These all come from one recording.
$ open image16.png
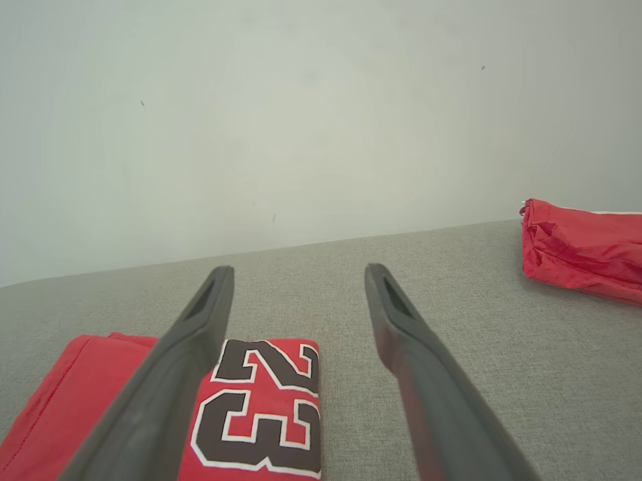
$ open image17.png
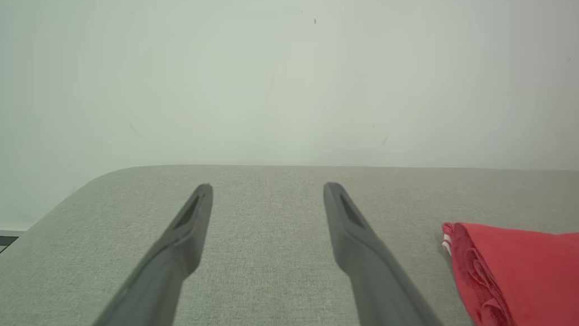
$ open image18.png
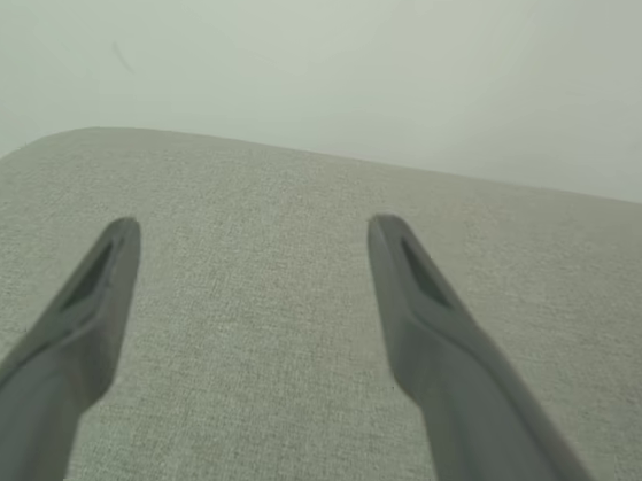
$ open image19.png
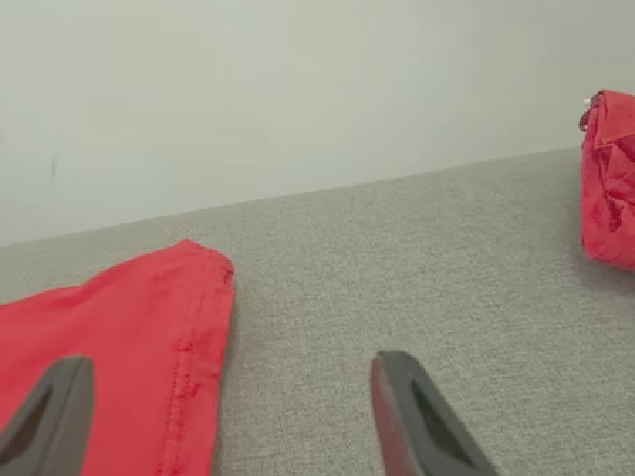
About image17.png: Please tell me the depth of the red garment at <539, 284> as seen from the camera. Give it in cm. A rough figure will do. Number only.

22

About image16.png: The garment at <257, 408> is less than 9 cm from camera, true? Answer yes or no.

No.

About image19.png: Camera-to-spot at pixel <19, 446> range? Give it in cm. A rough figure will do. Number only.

8

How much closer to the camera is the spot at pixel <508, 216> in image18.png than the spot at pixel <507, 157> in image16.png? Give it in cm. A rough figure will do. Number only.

17

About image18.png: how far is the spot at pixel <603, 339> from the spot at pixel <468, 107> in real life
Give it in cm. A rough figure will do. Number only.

38

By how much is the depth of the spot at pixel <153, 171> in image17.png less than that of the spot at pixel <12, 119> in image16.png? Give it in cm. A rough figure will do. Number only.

13

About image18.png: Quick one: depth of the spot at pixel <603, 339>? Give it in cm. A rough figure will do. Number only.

31

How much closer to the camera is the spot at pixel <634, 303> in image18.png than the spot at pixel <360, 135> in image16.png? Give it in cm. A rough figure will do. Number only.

25

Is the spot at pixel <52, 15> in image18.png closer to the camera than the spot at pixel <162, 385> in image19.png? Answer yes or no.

No.

